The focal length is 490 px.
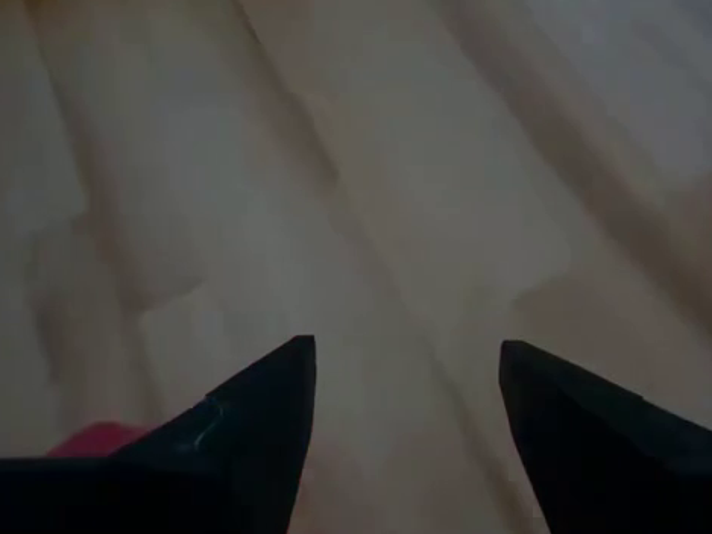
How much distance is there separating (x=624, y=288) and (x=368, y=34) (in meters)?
0.224

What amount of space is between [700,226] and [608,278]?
60mm

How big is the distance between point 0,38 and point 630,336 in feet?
1.481

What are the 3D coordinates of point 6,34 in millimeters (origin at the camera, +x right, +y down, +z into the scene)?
(-249, -166, 356)

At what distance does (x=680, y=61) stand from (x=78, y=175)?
377mm

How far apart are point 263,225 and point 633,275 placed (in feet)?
0.659

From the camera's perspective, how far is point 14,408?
0.255 metres

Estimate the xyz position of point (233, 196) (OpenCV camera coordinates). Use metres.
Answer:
(-0.072, -0.041, 0.290)

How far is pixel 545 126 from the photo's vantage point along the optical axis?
0.289 metres

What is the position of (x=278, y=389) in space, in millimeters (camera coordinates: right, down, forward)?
(-12, 19, 78)

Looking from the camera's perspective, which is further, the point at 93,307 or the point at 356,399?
the point at 93,307

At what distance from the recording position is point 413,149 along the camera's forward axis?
0.291 metres

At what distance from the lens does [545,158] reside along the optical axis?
0.281 meters

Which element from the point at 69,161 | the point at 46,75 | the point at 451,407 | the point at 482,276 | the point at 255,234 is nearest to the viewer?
the point at 451,407

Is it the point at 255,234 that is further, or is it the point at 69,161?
the point at 69,161

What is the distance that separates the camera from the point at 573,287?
25.2 cm

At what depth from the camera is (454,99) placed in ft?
0.991

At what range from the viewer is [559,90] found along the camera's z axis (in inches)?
11.71

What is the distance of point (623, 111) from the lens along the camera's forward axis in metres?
0.288

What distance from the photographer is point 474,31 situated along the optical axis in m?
0.320

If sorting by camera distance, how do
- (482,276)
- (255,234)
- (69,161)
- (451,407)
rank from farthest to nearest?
(69,161)
(255,234)
(482,276)
(451,407)

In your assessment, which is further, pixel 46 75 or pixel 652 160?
pixel 46 75

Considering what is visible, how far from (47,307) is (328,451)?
175 millimetres
